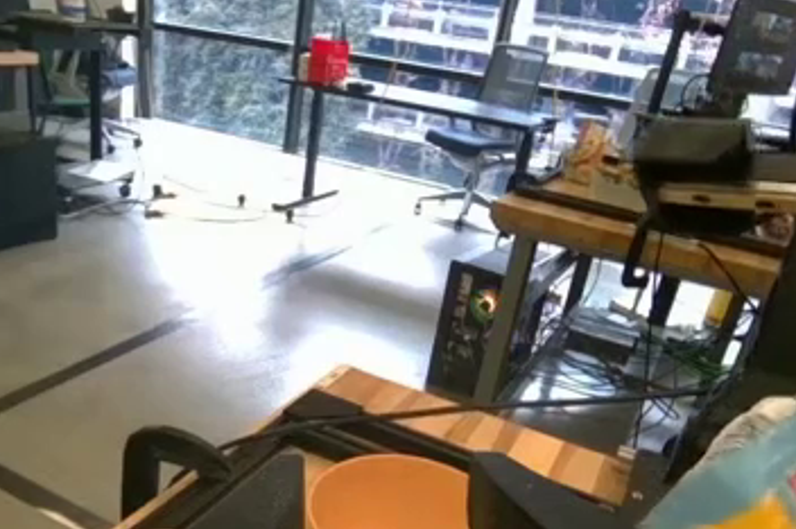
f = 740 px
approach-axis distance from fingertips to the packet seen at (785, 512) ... 7.3 cm
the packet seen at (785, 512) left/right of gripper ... right
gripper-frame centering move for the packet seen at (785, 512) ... 11.2 cm right / 5.0 cm down
